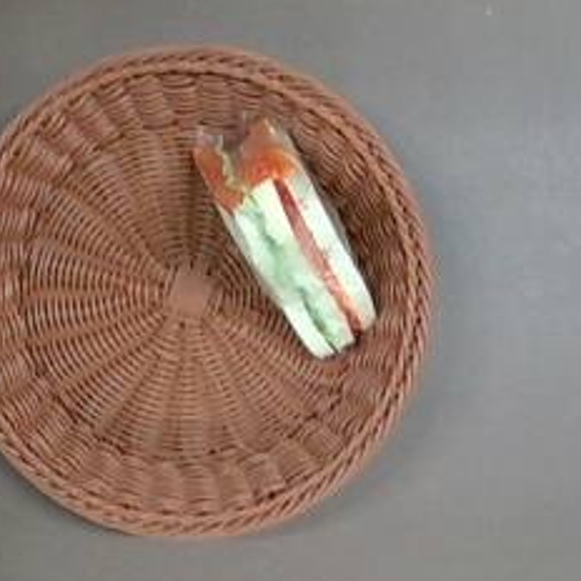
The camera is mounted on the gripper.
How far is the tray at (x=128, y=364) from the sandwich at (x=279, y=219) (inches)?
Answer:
5.7 inches
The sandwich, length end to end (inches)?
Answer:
5.5 inches
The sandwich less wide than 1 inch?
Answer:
no
